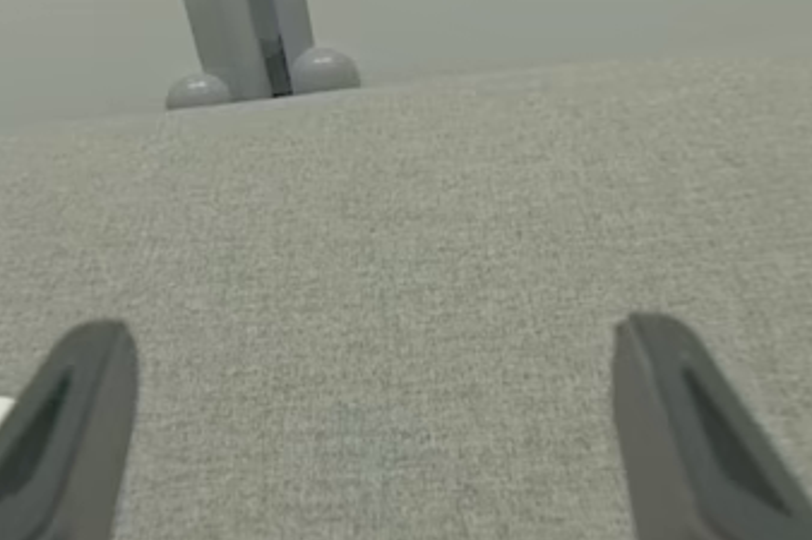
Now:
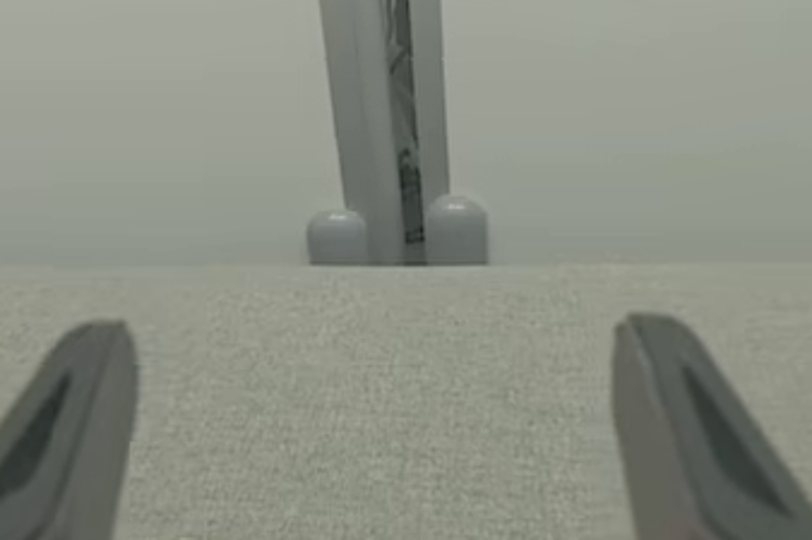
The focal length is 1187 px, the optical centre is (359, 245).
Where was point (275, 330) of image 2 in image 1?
[88, 173]
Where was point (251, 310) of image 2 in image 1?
[63, 157]
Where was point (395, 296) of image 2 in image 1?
[227, 126]
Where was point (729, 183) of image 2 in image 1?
[607, 3]
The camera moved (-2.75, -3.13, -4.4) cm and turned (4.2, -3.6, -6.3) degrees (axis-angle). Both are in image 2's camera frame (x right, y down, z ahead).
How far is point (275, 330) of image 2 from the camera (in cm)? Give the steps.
Match in image 1: (88, 173)
Lens distortion: small
Without the rotation = (88, 173) rotated by (-4.2, 3.6, 6.3) degrees = (171, 235)
Shift in x = 171 - 275 = -104 px
Pixels from centre = 171 - 359 = -188 px
Depth = (focal length × move right - pixels from centre × move ahead) / shift = (1187 × (-2.75) - (-188) × (-4.4)) / (-104) = (-3264.25 - 827.2) / (-104) = -4091.45 / (-104) = 39.3 cm
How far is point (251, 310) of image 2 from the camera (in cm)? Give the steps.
Match in image 1: (63, 157)
Lens distortion: small
Without the rotation = (63, 157) rotated by (-4.2, 3.6, 6.3) degrees = (148, 217)
Shift in x = 148 - 251 = -103 px
Pixels from centre = 148 - 359 = -211 px
Depth = (focal length × move right - pixels from centre × move ahead) / shift = (1187 × (-2.75) - (-211) × (-4.4)) / (-103) = (-3264.25 - 928.4) / (-103) = -4192.65 / (-103) = 40.7 cm
